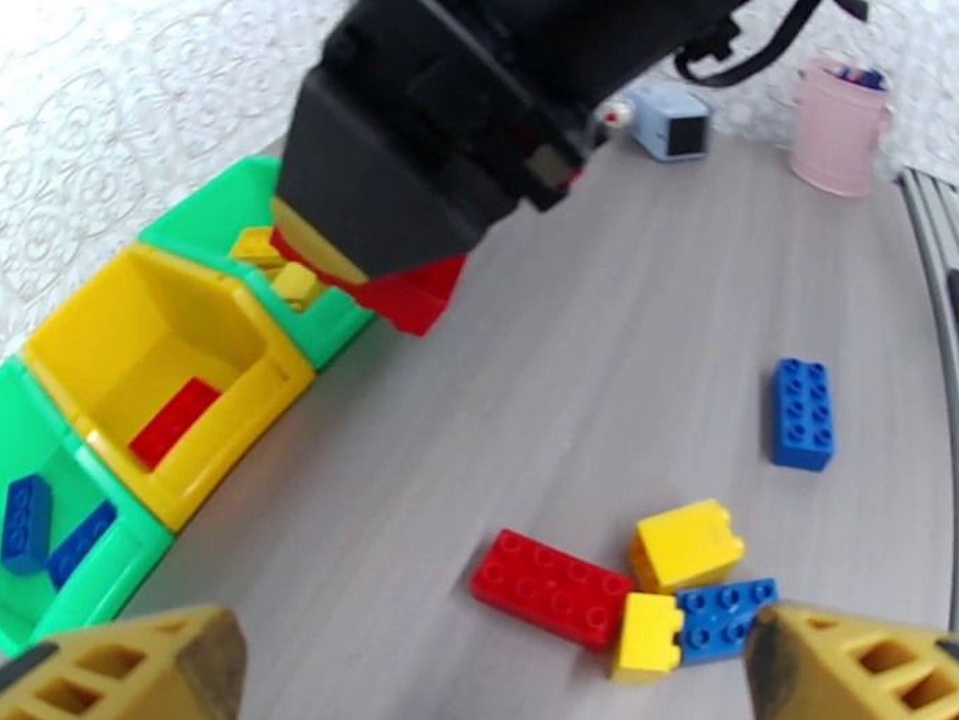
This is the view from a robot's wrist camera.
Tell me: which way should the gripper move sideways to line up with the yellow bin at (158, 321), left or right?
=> left
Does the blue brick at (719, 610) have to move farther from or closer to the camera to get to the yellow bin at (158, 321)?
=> farther
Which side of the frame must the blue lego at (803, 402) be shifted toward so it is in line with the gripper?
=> left
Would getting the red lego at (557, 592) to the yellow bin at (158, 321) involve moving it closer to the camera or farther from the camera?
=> farther
